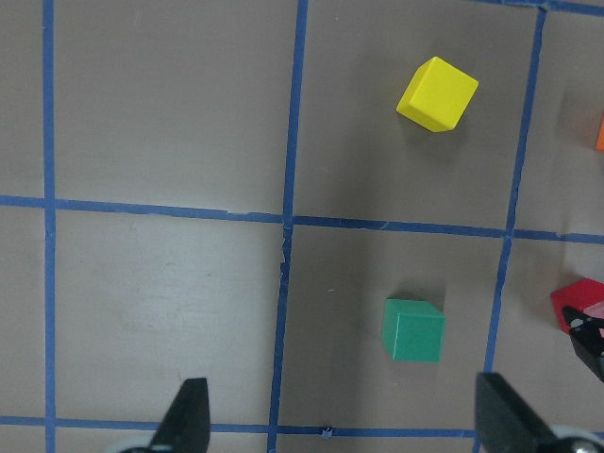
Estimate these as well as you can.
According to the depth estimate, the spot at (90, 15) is 41.3 cm from the camera.
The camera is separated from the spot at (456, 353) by 49.3 cm.
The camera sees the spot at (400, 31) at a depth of 43.6 cm.
